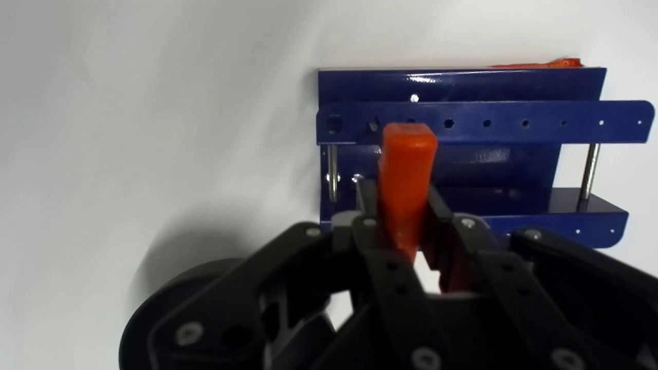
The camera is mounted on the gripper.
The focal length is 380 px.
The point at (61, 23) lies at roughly 23.9 centimetres from the camera.
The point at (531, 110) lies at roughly 20.0 centimetres from the camera.
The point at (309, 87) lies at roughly 24.9 centimetres from the camera.
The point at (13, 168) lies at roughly 26.5 centimetres from the camera.
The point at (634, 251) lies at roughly 28.8 centimetres from the camera.
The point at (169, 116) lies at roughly 25.6 centimetres from the camera.
